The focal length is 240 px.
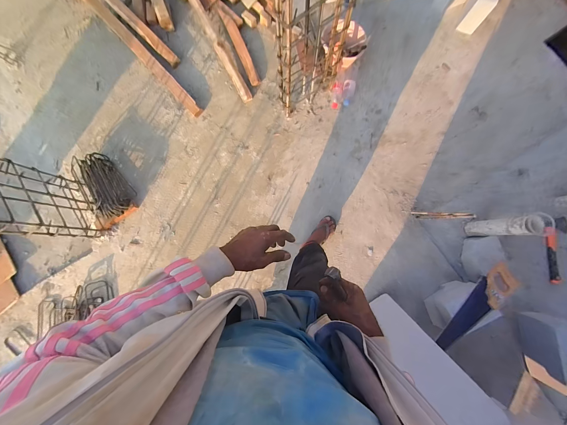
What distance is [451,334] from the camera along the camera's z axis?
1.066 meters

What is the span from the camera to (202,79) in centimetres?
153.6

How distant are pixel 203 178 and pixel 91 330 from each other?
3.988 ft

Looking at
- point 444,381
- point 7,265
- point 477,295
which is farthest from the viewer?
point 7,265

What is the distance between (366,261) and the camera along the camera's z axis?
52.75 inches

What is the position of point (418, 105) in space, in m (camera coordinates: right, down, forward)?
(0.838, -0.665, 1.474)

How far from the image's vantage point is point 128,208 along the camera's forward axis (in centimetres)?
138.0

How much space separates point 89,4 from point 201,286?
2.206m

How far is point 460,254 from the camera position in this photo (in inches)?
52.14

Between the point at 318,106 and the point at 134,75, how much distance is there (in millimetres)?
1219

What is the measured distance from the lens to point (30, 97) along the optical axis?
1.635m

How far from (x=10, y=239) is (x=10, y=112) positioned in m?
0.881

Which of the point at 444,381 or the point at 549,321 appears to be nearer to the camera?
the point at 444,381

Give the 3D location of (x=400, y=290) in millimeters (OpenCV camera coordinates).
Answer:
(637, 428, 1300)

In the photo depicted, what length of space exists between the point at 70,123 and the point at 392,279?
2.266 metres

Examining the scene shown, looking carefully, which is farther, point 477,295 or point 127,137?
point 127,137

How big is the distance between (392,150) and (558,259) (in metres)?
1.071

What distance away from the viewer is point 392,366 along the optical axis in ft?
0.981

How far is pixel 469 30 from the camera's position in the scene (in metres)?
1.475

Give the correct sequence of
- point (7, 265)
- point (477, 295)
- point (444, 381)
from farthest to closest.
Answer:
point (7, 265) → point (477, 295) → point (444, 381)

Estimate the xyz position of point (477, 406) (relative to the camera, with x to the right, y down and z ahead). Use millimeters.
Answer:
(607, 610, 747)

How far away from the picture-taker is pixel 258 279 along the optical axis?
4.391ft

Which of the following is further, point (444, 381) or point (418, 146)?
point (418, 146)
